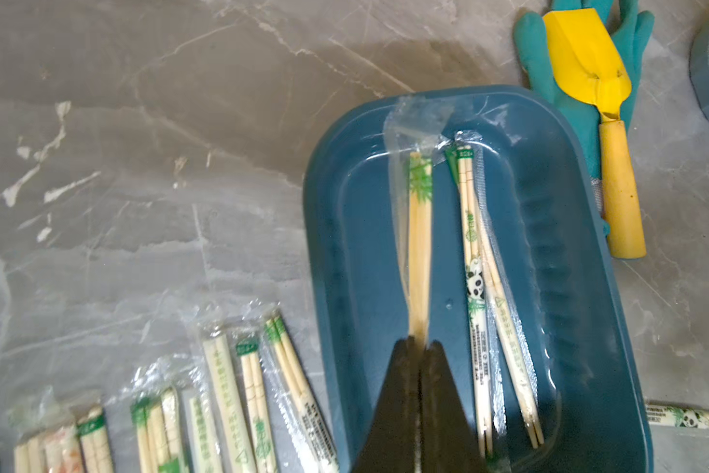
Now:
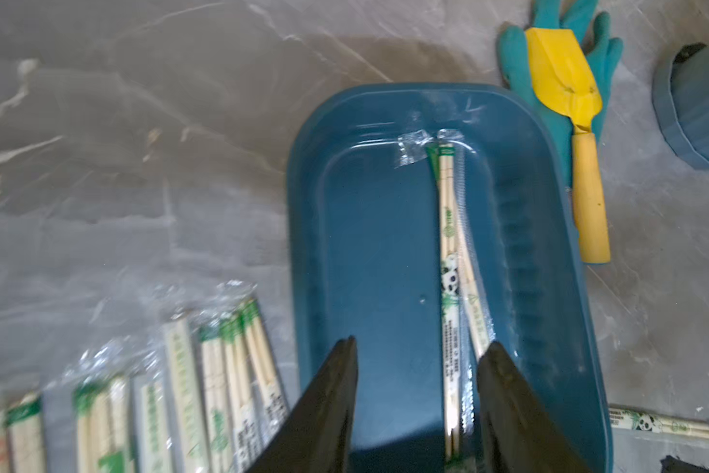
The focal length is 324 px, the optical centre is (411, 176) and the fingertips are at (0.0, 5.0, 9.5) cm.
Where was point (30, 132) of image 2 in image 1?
[72, 170]
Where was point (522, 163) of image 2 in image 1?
[545, 161]
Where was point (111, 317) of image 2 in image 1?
[158, 337]
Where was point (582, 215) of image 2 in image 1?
[613, 208]
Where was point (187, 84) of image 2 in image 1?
[207, 110]
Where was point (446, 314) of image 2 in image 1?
[473, 319]
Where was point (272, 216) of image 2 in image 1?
[296, 231]
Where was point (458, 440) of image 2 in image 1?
[491, 442]
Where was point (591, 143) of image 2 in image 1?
[620, 132]
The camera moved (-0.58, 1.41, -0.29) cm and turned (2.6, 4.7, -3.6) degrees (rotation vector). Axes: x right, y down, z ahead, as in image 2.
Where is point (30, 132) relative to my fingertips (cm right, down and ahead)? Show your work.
Same point in image 1: (72, 170)
Lens distortion: small, but non-square pixels can throw off triangulation
Depth by eye ≈ 17.3 cm
Right of the camera ≈ -20.4 cm
Down from the camera ≈ -2.2 cm
Offset = (right, down, depth) - fingertips = (-20.4, -2.2, 17.3) - (0.0, 5.0, 9.5) = (-20.4, -7.2, 7.8) cm
Between the fingers? no
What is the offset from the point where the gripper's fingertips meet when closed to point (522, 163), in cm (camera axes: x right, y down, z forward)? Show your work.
Same point in image 1: (545, 161)
Lens distortion: small
With the camera's turn undone = (545, 161) rotated by (-2.6, -4.7, 3.6) degrees = (515, 183)
Parallax in y = 183 - 163 = 20 px
Pixels from centre = 183 - 176 = 7 px
Depth = (focal length · move down - pixels from centre · move ahead) / parallax = (324 · 1.41 - 7 · (-0.29)) / 20 = (456.84 - (-2.03)) / 20 = 458.87 / 20 = 22.9 cm
Right of the camera = (x - centre x) · depth / focal length = (522 - 411) · 22.9 / 324 = 7.8 cm
Down from the camera = (y - centre y) · depth / focal length = (163 - 176) · 22.9 / 324 = -0.9 cm
Offset = (right, down, depth) - fingertips = (7.8, -0.9, 22.9) - (0.0, 5.0, 9.5) = (7.8, -5.9, 13.4) cm
Between the fingers? no
